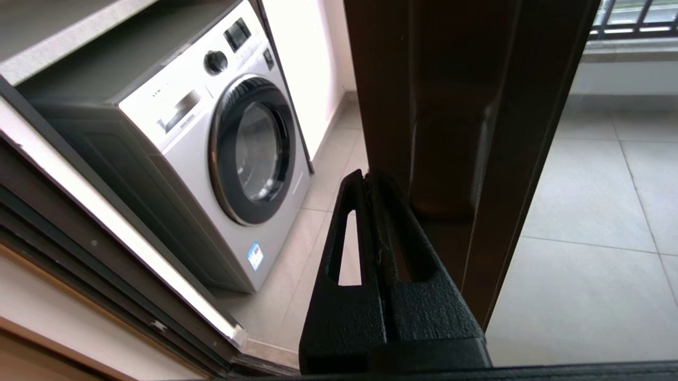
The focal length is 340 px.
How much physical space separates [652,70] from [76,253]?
2062 millimetres

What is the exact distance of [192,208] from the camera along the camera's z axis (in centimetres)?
95.4

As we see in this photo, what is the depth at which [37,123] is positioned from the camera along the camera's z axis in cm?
58.4

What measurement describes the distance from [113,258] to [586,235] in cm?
142.3

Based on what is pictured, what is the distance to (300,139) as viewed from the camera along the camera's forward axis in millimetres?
1456

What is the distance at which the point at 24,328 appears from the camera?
0.599 metres

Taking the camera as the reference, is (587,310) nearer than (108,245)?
No

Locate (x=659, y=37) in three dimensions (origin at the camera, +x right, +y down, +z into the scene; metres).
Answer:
(1.356, -0.629, 1.388)

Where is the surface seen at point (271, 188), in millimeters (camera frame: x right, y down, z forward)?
(-225, -5, 1260)

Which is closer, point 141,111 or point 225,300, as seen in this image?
point 141,111

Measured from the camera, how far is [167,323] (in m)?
0.864

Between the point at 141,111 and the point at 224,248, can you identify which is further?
the point at 224,248

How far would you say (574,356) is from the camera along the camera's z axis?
0.957 metres

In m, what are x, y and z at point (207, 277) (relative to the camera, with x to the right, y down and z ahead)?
(-0.464, 0.327, 1.280)

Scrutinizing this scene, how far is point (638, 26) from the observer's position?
1406mm

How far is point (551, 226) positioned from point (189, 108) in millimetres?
1266

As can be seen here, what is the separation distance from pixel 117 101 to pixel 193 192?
10.86 inches

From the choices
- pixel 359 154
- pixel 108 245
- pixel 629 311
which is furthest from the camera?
pixel 359 154

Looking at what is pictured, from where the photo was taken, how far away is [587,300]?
1.048 m

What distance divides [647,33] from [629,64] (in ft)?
0.429

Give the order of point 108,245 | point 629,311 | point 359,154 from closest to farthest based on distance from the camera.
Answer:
1. point 108,245
2. point 629,311
3. point 359,154

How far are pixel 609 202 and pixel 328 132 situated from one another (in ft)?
4.181

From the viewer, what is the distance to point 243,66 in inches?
41.56
